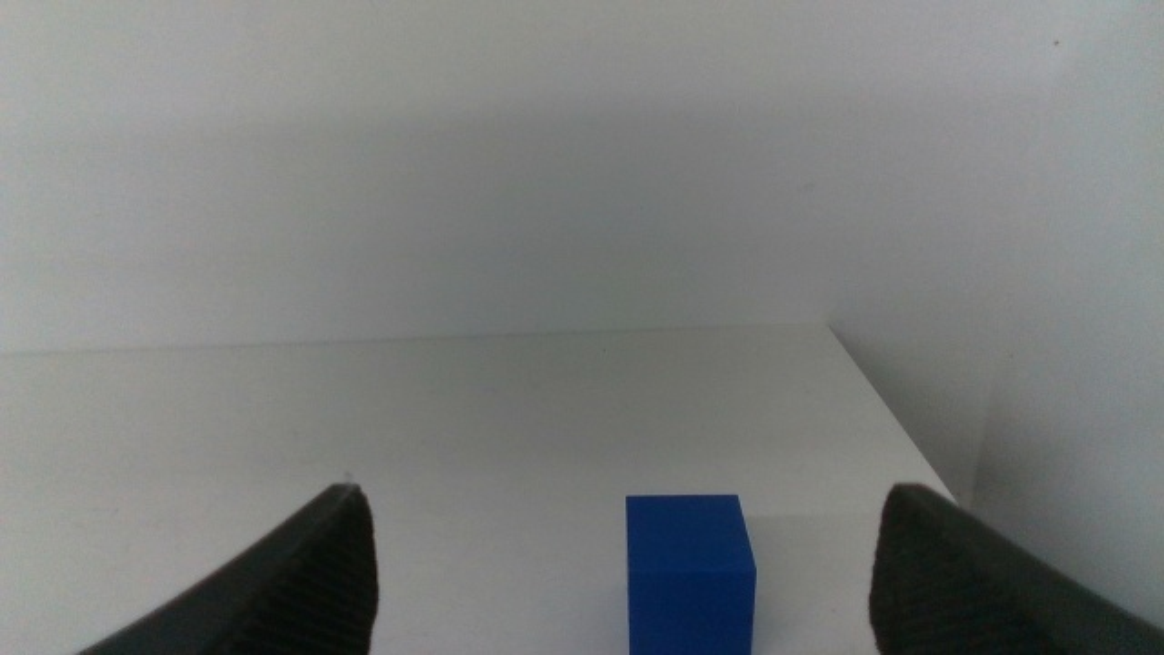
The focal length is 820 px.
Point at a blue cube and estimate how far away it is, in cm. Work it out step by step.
Pixel: (692, 572)
Edge pixels: (628, 574), (755, 574)
Size in the image = 755 - 628 = 127 px
Actual size ≈ 4.9 cm
Distance = focal length × actual size / size in the image = 820 × 4.9 / 127 = 31.6 cm
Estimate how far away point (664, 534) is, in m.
0.34
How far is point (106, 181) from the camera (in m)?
0.61
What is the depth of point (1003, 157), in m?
0.61
